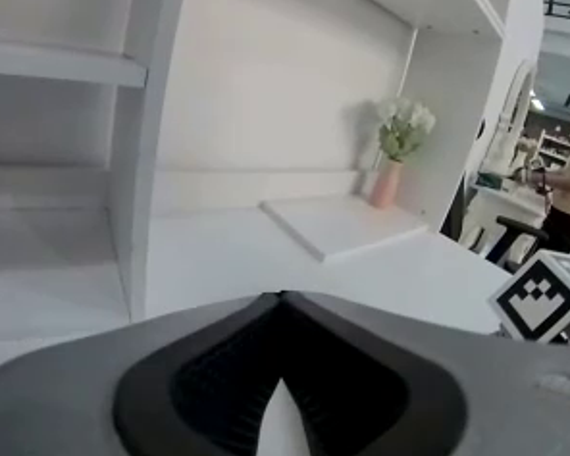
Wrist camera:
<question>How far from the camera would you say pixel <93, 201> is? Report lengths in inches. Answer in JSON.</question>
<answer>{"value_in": 16.1}</answer>
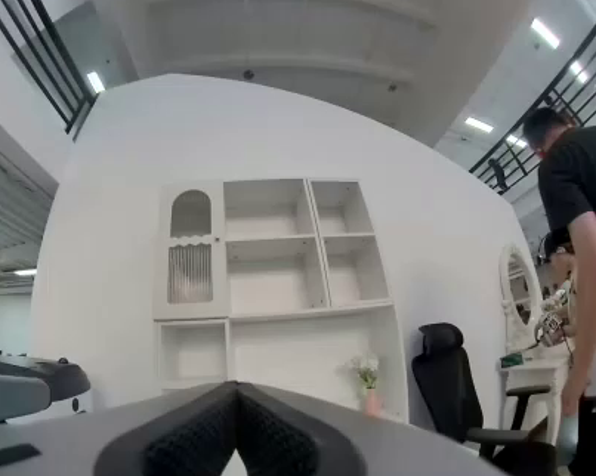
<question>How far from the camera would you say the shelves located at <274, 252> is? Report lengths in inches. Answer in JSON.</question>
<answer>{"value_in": 43.0}</answer>
